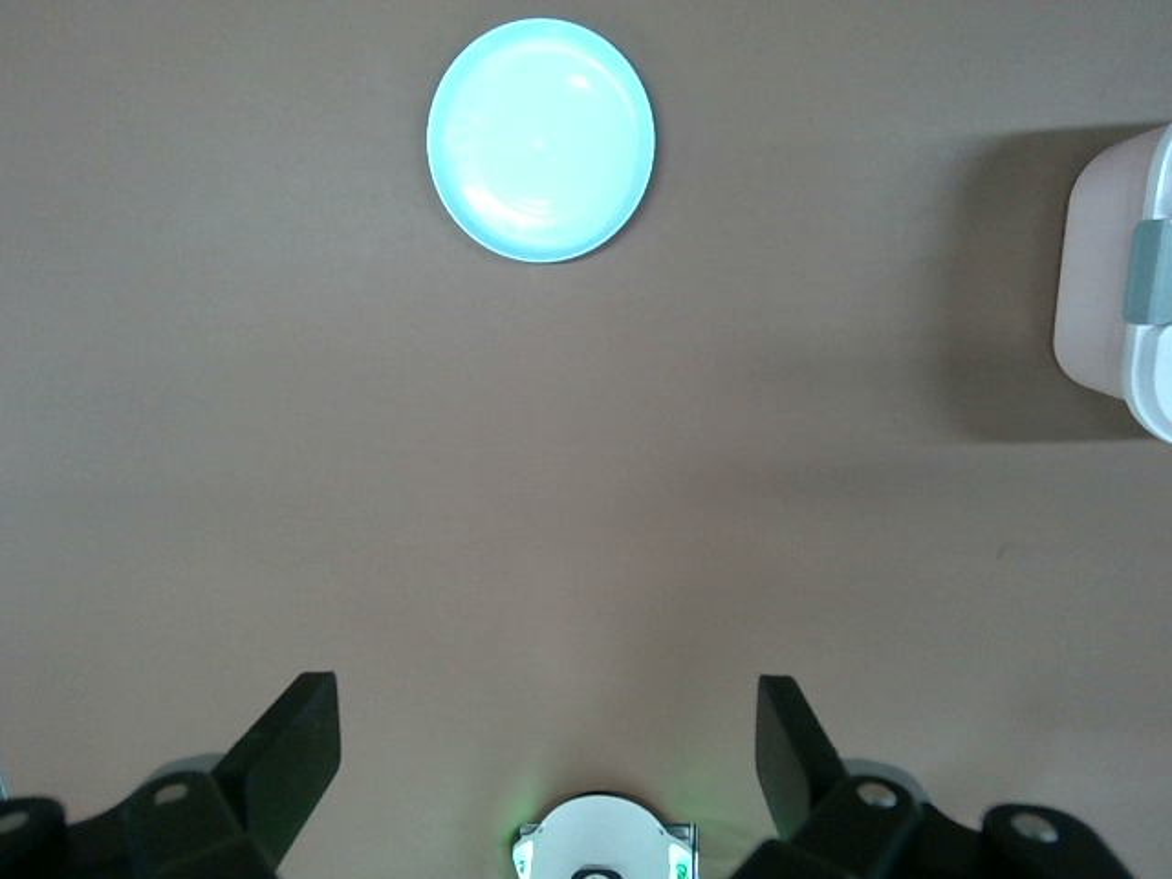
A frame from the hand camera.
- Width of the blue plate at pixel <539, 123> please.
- 18.5 centimeters
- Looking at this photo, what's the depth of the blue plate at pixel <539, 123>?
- Depth: 57.7 centimeters.
